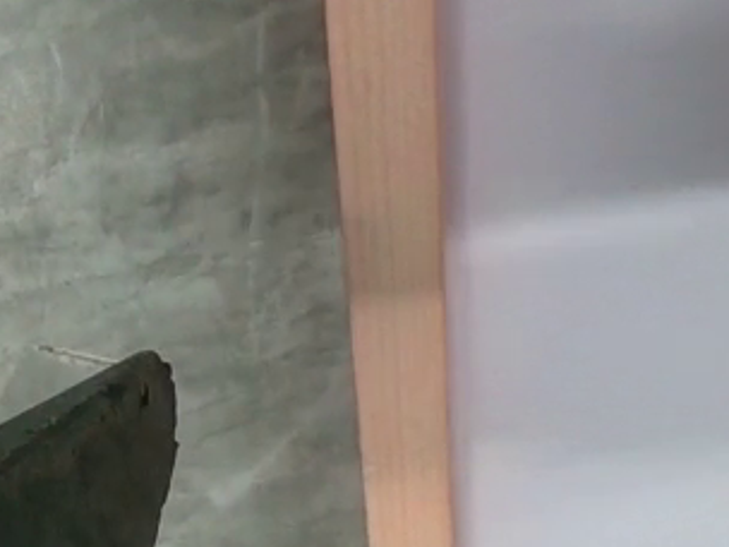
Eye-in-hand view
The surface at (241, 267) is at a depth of 0.190 m.
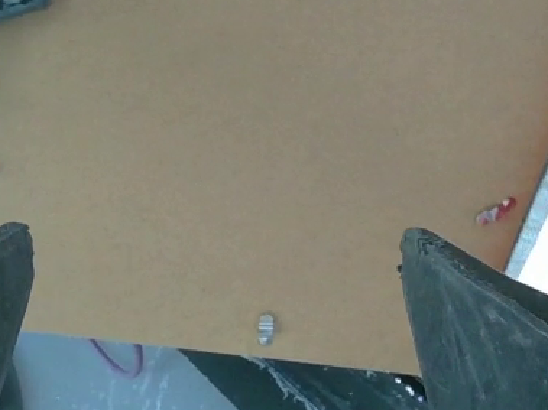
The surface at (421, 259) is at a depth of 0.133 m.
